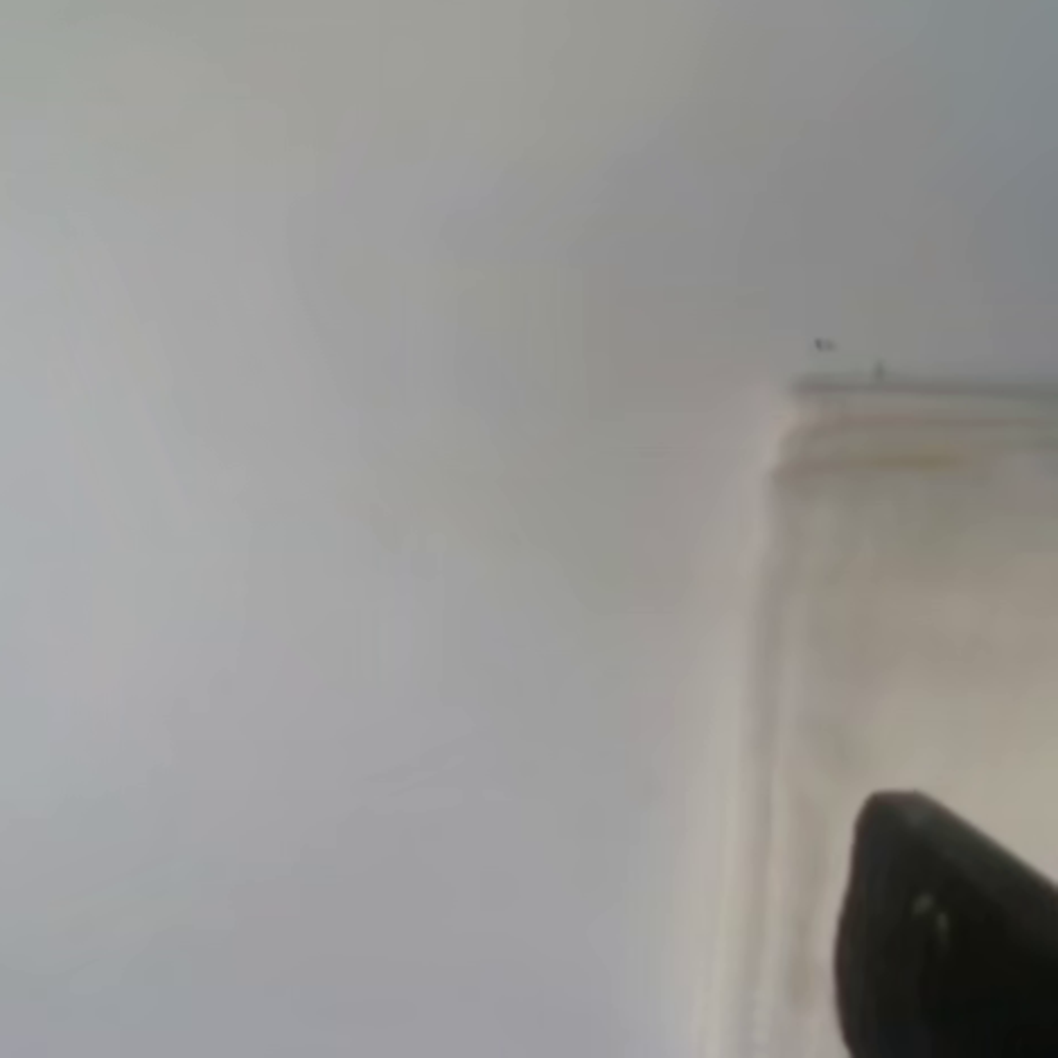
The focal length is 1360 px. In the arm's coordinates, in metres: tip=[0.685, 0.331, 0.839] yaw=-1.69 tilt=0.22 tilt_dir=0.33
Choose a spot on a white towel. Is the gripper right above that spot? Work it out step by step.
White towel: at (910, 601)
Where the gripper would land: (424, 616)
Error right in the picture: about 0.068 m
Error up in the picture: about 0.004 m
Picture right, in the arm's axes = (cos(yaw), sin(yaw)) = (cos(-1.69), sin(-1.69)) = (-0.119, -0.993)
Picture up, in the arm's axes = (-sin(yaw), cos(yaw)) = (0.993, -0.119)
Move = error right * picture right + error up * picture up = 0.068 * (-0.119, -0.993) + 0.004 * (0.993, -0.119) = (-0.004, -0.068) m
Goal = tip + move = (0.685, 0.331) + (-0.004, -0.068) = (0.681, 0.263) m
Distance to move = sqrt((-0.004)^2 + (-0.068)^2) = 0.068 m
Lined up (within 0.02 m)? 0.068 >= 0.02, so no
